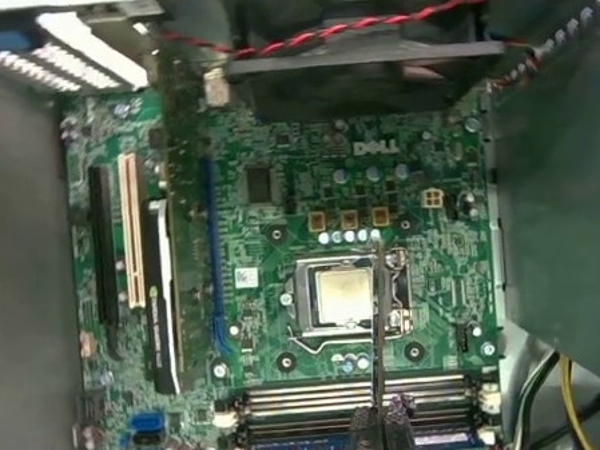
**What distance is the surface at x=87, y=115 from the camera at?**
I'd say 319 mm.

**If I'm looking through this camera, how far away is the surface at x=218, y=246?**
Depth: 312 mm.

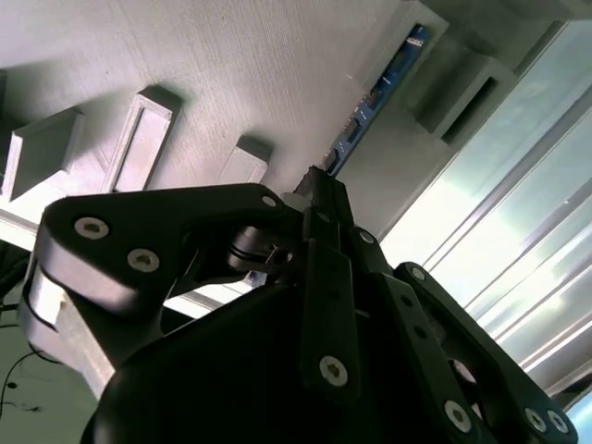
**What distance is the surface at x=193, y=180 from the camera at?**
I'd say 187 mm.

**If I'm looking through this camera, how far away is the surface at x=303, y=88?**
Depth: 164 mm.

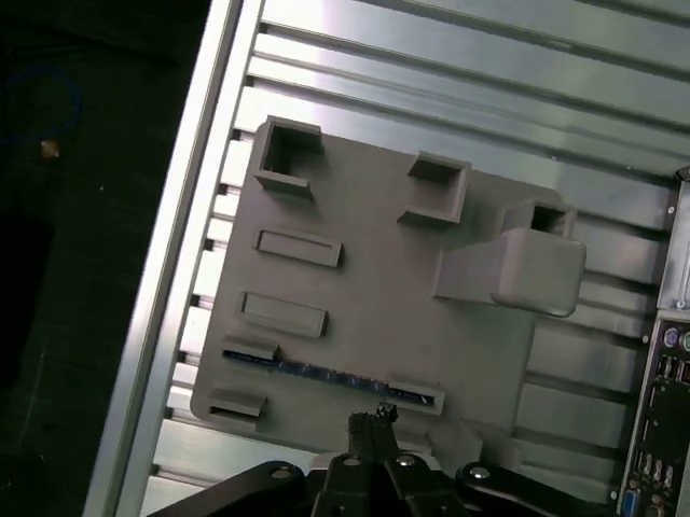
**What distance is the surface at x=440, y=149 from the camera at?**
I'd say 301 mm.

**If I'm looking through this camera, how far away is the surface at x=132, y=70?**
Depth: 1131 mm.

